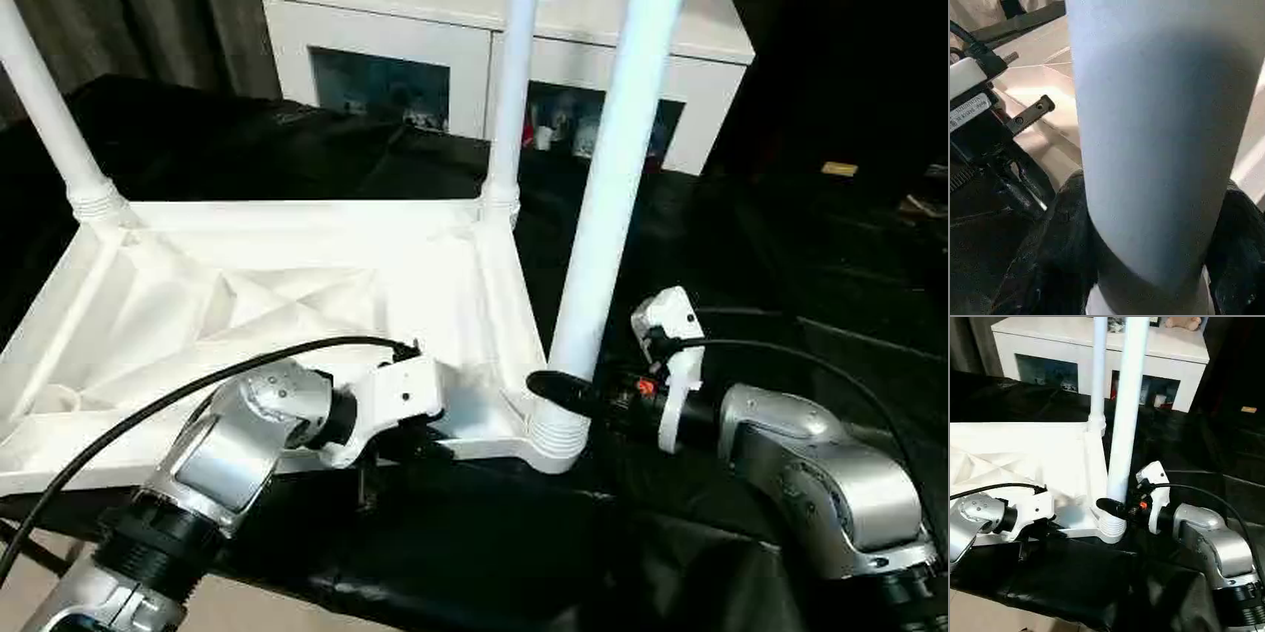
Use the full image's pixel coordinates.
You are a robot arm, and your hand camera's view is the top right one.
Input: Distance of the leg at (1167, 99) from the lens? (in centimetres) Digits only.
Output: 5
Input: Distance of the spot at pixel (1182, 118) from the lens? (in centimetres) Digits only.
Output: 5
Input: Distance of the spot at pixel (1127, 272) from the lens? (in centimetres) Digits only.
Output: 7
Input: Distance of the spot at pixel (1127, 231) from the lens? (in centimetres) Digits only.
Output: 6
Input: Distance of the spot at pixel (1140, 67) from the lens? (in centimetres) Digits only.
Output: 5
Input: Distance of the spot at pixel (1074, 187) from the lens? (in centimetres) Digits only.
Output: 8
